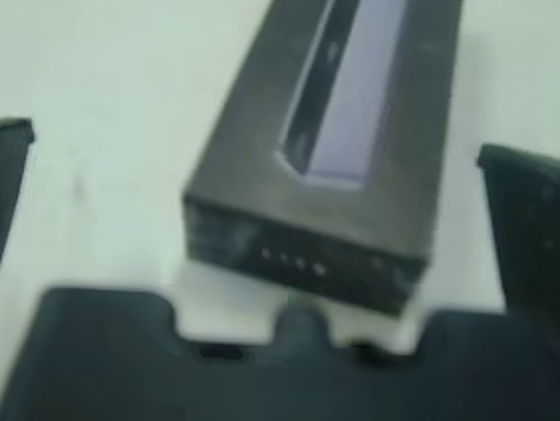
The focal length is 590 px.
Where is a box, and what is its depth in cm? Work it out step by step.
Location: (312, 189)
Edges: (227, 100), (444, 143)
Size in pixels = √((444 − 227)² + (143 − 100)²) = 221 px
Actual size ≈ 5.0 cm
Distance = focal length × actual size ÷ size in pixels = 590 × 5.0 ÷ 221 = 13.3 cm
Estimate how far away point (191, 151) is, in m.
0.16
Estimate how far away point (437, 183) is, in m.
0.12
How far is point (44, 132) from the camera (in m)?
0.16
